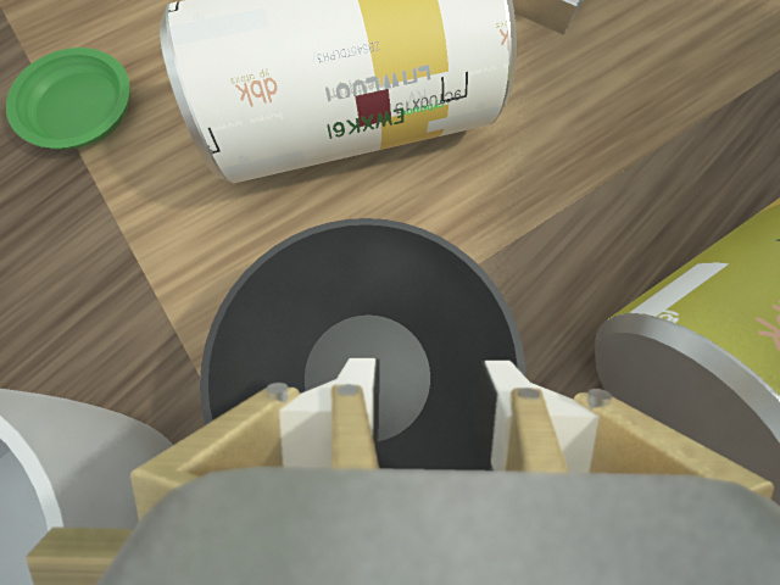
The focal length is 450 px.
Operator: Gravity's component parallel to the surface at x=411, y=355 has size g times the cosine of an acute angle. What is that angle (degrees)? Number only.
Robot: 90
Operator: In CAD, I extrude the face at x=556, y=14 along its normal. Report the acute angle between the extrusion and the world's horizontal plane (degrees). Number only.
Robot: 0
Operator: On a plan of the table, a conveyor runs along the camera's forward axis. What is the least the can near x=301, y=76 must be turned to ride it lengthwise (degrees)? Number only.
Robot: 73
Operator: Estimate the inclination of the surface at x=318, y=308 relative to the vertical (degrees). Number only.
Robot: 43
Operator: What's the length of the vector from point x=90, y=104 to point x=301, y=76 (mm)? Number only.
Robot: 130
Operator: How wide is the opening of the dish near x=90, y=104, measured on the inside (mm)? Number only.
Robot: 47
